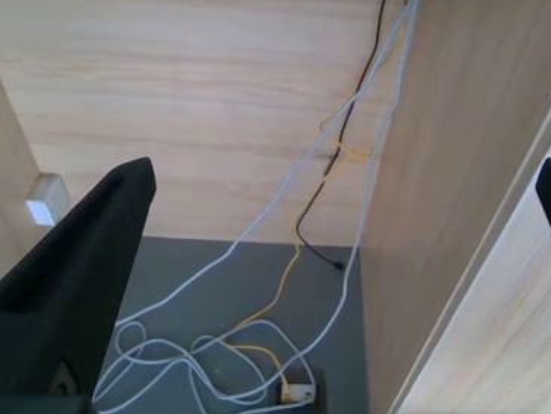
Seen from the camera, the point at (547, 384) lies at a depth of 0.675 m.
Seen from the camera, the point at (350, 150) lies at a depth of 1.001 m.
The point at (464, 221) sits 0.535 m from the camera.
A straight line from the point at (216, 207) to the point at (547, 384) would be 0.745 m long.
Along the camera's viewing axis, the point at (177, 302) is 1.142 m out.
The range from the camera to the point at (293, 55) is 0.866 m.
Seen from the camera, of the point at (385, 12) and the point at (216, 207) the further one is the point at (216, 207).
